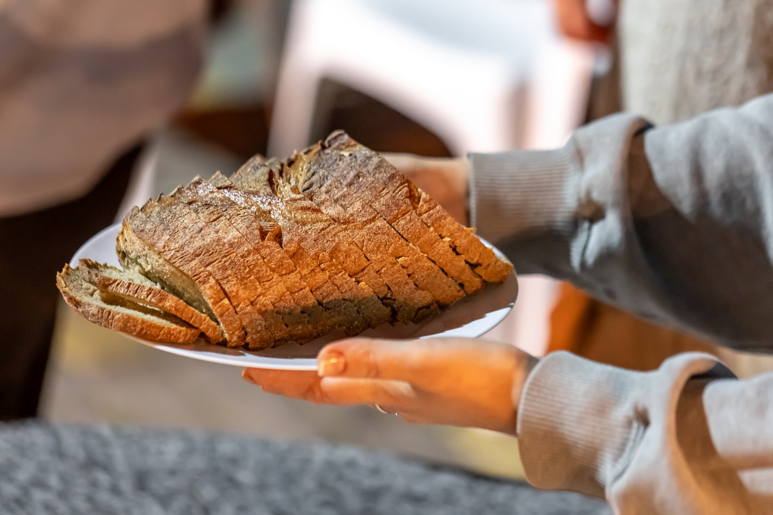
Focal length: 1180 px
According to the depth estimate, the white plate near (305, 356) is 65.7 centimetres from the camera.
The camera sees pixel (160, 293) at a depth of 67.4 centimetres.
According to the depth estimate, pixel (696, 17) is 93.7 centimetres from the camera.
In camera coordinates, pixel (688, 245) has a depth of 82.4 centimetres.
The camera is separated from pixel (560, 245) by 85.2 centimetres.
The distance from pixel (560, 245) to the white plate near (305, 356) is 26.6 centimetres.
